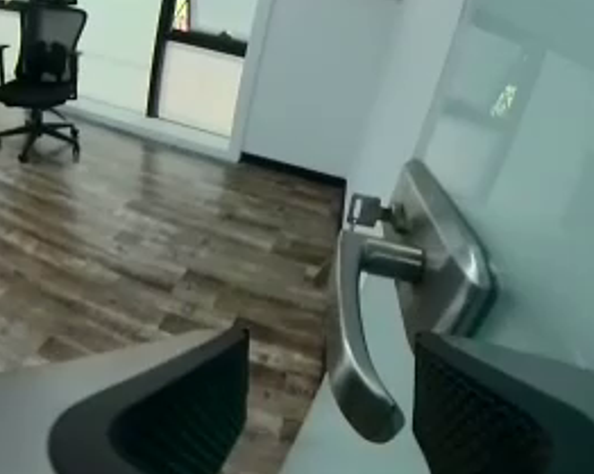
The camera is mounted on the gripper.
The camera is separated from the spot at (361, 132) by 8.0 ft.
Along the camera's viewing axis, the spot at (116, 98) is 9.2 ft out.
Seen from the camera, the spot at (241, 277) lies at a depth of 5.4 ft.
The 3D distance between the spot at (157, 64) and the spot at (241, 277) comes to 6.9 ft.
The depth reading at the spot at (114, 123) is 8.8 ft.
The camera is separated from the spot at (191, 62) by 8.4 ft.
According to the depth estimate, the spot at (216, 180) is 7.8 ft from the camera.
